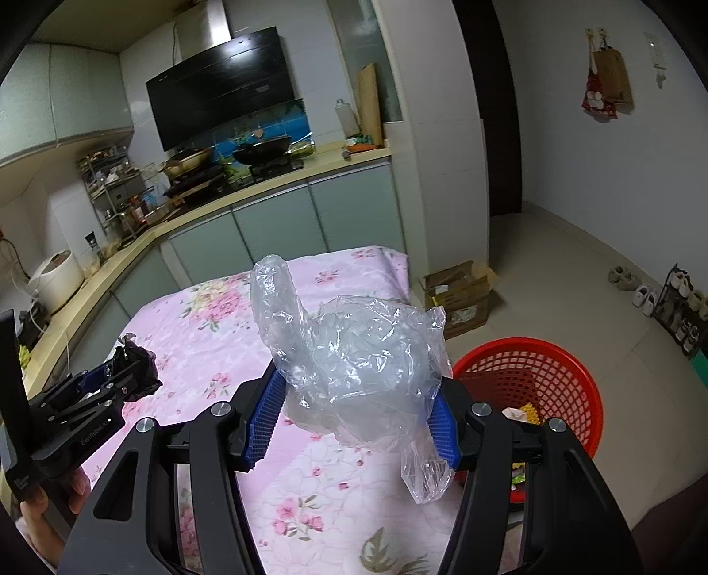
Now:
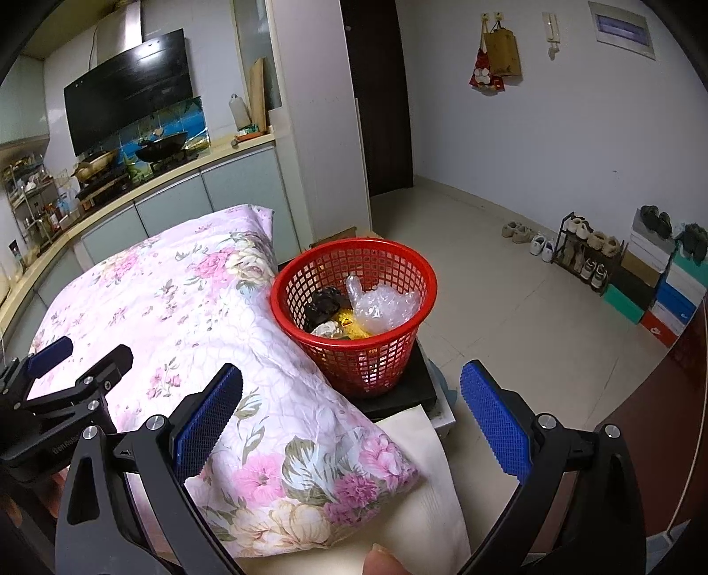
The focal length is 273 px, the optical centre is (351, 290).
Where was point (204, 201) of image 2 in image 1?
[311, 216]
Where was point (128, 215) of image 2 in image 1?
[225, 220]
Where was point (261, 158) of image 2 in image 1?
[375, 174]
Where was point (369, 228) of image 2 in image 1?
[485, 262]
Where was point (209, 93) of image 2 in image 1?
[312, 96]
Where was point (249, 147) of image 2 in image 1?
[362, 162]
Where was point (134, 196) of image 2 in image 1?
[232, 202]
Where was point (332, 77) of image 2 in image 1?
[456, 93]
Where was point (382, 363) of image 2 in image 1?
hidden
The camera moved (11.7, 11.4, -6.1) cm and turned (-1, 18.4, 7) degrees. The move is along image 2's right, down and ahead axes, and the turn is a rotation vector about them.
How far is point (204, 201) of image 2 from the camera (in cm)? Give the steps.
Same point in image 1: (311, 216)
Lens distortion: too large to triangulate
Depth ≈ 111.7 cm
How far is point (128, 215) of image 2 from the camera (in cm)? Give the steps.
Same point in image 1: (225, 220)
Lens distortion: too large to triangulate
Depth ≈ 92.5 cm
